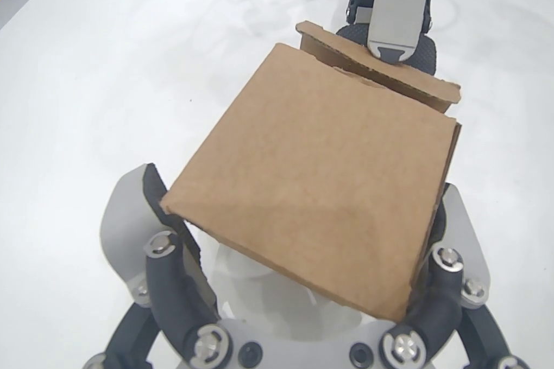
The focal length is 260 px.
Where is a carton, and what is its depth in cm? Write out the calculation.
Position in the image: (320, 173)
Endpoints: (221, 118), (435, 210)
Apparent span = sqrt((435 - 221)^2 + (210 - 118)^2) = 233 px
Real span ≈ 8.5 cm
Depth = focal length * real span / apparent span = 260 * 8.5 / 233 = 9.5 cm
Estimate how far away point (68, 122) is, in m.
0.18
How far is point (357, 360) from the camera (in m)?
0.06
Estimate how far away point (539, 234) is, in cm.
17.2
